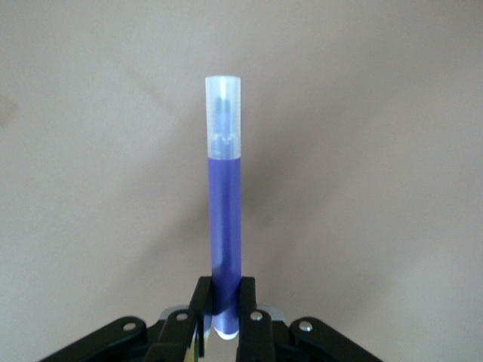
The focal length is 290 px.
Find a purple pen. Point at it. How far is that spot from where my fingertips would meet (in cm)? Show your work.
Where the fingertips would meet: pixel (225, 294), depth ≈ 16.4 cm
Purple pen: pixel (224, 226), depth ≈ 14.3 cm
Forward = object depth - fingertip depth = 14.3 - 16.4 = -2.1 cm
Right of the fingertips ≈ 0.1 cm
Down from the fingertips ≈ -4.2 cm
Distance = sqrt(forward^2 + right^2 + down^2) = sqrt((-2.1)^2 + 0.1^2 + (-4.2)^2) = 4.7 cm
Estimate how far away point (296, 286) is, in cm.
32.0
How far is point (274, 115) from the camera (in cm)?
27.0
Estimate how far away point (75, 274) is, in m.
0.279
